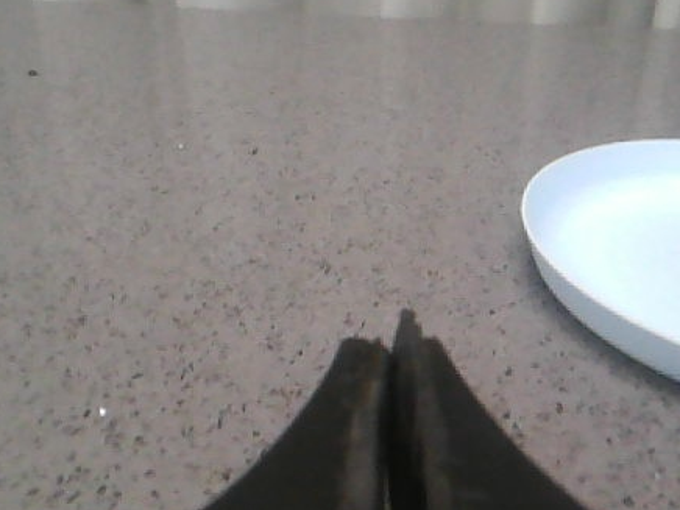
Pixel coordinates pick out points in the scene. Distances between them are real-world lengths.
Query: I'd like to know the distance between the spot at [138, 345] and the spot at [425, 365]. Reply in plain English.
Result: Just about 163 mm.
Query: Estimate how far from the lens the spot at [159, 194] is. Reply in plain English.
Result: 349 mm from the camera.
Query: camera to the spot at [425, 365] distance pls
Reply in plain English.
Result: It's roughly 106 mm from the lens.
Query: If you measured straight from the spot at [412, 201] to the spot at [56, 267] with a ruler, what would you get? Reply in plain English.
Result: The distance is about 149 mm.
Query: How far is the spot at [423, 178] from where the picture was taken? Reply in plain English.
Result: 369 mm.
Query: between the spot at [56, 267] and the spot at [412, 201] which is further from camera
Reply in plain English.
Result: The spot at [412, 201] is further away.
